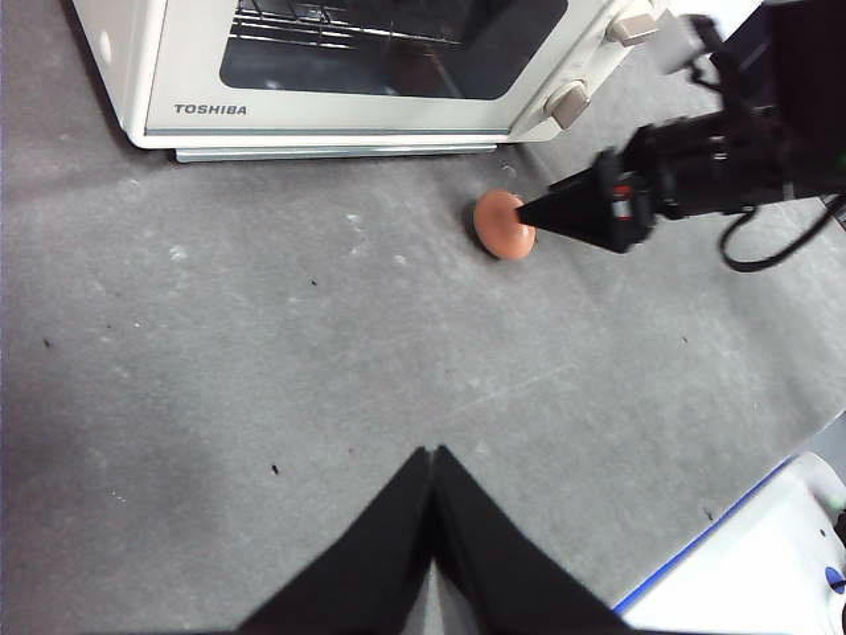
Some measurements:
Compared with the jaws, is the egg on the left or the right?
Looks like right.
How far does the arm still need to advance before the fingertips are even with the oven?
Something like 253 mm.
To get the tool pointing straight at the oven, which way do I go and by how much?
Shift it 133 mm to the left and 60 mm up.
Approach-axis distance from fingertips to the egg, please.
That'd be 351 mm.
